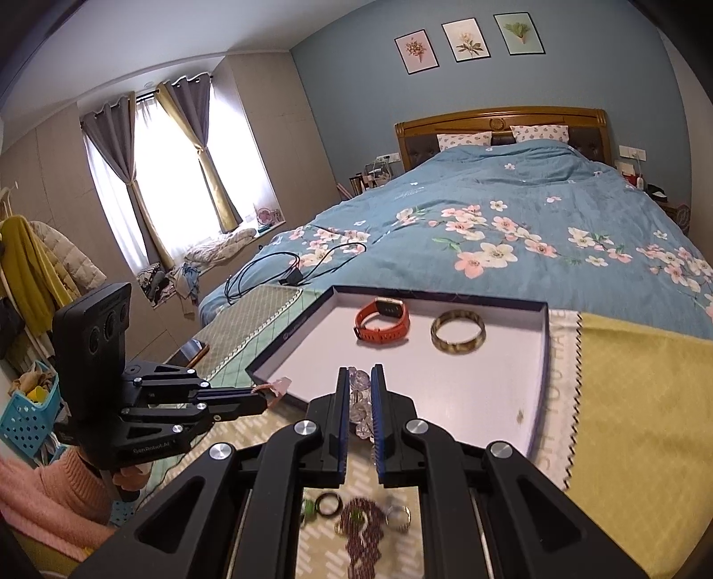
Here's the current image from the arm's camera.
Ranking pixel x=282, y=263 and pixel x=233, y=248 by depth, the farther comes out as pixel x=233, y=248.
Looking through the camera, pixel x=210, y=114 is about 189 centimetres away.
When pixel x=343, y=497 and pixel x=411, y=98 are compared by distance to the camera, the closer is pixel x=343, y=497.
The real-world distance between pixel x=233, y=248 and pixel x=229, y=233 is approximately 32 centimetres.
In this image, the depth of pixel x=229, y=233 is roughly 231 centimetres.
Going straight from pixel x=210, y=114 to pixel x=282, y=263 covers 232 centimetres.
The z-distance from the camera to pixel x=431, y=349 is 28 centimetres.
